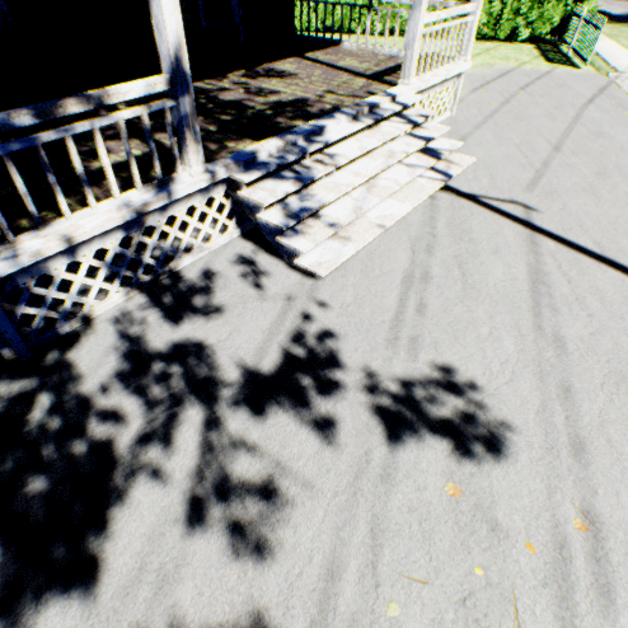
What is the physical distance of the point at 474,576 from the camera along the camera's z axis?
270 cm

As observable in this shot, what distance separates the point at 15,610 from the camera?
2.45 meters

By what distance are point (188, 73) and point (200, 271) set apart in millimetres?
2140

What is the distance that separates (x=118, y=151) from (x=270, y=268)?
257 cm

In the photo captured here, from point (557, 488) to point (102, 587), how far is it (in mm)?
3345

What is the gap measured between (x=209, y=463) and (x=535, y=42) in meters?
20.5

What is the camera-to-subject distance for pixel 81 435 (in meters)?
3.37

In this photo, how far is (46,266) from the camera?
3831mm

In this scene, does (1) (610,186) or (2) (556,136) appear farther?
(2) (556,136)

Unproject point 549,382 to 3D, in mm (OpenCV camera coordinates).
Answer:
(2248, 656, 3957)

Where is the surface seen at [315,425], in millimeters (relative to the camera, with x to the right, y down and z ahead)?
(11, 973, 3519)

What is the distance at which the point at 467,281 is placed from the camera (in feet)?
16.7

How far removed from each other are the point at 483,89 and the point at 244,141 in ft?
29.5

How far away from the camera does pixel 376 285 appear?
500cm

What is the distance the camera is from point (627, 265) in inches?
214

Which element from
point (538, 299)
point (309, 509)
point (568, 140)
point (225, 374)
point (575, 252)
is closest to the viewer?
point (309, 509)

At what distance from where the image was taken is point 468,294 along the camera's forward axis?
193 inches

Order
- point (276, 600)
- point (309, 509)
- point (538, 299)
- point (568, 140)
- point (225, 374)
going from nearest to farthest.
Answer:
point (276, 600), point (309, 509), point (225, 374), point (538, 299), point (568, 140)

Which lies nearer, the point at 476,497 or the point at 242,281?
the point at 476,497

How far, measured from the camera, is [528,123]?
9.51m

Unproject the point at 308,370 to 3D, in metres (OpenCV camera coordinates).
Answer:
(-0.06, 0.56, 3.97)

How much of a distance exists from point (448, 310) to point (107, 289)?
4017 mm

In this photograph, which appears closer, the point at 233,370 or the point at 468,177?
the point at 233,370
